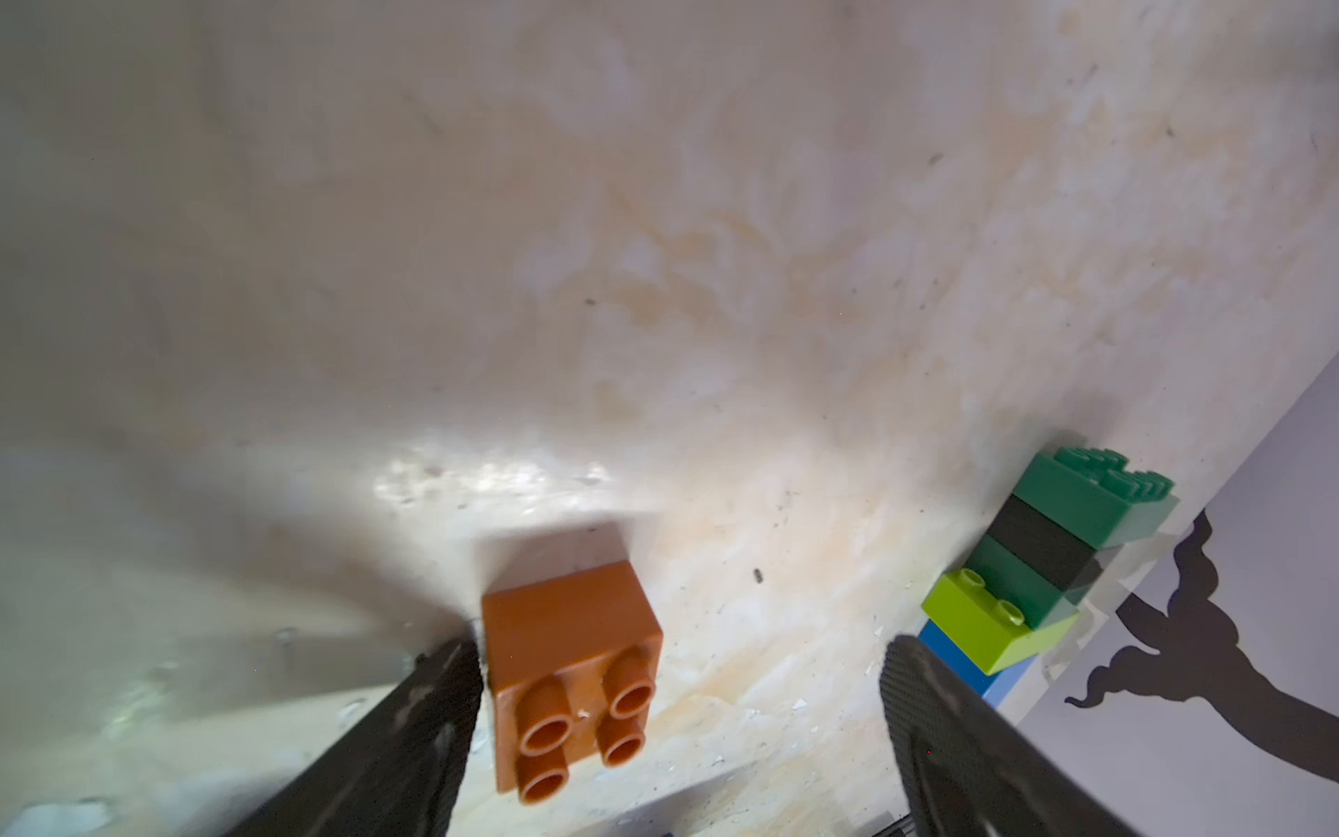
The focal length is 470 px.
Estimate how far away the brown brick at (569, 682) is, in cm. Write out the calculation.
Real size ≈ 3.0 cm
Edges: (491, 689), (655, 675)
Apparent size = √((655 − 491)² + (689 − 675)²) = 165 px
Distance from the camera = focal length × real size ÷ apparent size = 470 × 3.0 ÷ 165 = 8.5 cm
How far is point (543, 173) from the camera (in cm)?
6.3
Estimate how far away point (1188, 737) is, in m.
0.458
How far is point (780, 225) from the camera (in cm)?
8.4
